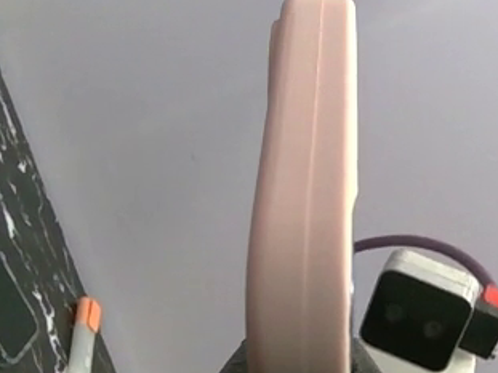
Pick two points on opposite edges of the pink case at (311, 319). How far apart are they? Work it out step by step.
Real size ≈ 1.3 cm
Endpoints: (247, 319), (349, 320)
Size in pixels = √((349 - 247)² + (320 - 319)²) = 102 px
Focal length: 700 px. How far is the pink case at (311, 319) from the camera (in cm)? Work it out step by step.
Distance from the camera = focal length × real size / size in pixels = 700 × 1.3 / 102 = 8.9 cm
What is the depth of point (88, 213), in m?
0.77
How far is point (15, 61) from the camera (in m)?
0.78
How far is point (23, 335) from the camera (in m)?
0.54
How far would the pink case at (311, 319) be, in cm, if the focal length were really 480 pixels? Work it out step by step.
Distance from the camera = focal length × real size / size in pixels = 480 × 1.3 / 102 = 6.1 cm
